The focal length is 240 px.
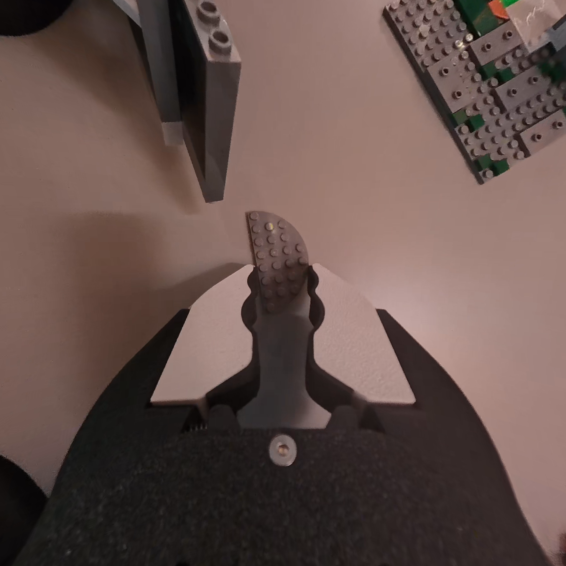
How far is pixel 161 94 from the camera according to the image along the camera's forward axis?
87mm

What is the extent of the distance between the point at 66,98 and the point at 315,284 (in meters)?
0.187

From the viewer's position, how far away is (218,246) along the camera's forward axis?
0.148 meters

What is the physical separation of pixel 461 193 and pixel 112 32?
0.241m

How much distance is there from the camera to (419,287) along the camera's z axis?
0.155 m

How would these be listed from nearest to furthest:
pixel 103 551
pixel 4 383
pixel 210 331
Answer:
1. pixel 103 551
2. pixel 210 331
3. pixel 4 383

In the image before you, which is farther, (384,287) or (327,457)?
(384,287)

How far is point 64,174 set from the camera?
0.143m

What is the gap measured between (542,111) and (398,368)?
0.210 m

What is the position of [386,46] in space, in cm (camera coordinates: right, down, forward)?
(6.7, -15.3, 15.4)

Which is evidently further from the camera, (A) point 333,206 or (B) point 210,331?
(A) point 333,206

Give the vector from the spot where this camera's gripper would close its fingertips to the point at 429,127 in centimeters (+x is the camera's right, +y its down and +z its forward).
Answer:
(9.6, -9.3, 1.1)

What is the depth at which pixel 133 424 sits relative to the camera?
5.7 centimetres

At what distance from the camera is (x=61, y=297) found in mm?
143

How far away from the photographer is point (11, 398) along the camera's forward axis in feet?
0.462

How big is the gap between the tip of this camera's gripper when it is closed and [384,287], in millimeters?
68

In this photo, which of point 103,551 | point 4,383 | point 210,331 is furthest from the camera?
point 4,383

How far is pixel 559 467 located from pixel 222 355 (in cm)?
24.3

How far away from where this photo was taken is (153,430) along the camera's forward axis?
2.22 inches

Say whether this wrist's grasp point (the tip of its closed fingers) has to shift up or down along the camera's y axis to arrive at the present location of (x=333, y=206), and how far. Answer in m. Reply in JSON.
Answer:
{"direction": "up", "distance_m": 0.041}

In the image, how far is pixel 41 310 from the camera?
0.142 meters

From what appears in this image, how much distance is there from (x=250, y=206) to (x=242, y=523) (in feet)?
0.465

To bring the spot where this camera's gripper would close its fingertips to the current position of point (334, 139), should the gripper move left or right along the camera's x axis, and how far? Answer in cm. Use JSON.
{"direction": "right", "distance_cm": 3.3}

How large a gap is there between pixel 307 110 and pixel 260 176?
52 mm

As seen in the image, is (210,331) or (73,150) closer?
(210,331)

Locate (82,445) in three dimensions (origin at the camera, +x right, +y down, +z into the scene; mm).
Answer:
(-45, 37, 53)

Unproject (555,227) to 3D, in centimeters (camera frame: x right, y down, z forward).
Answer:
(18.3, -3.7, 15.9)
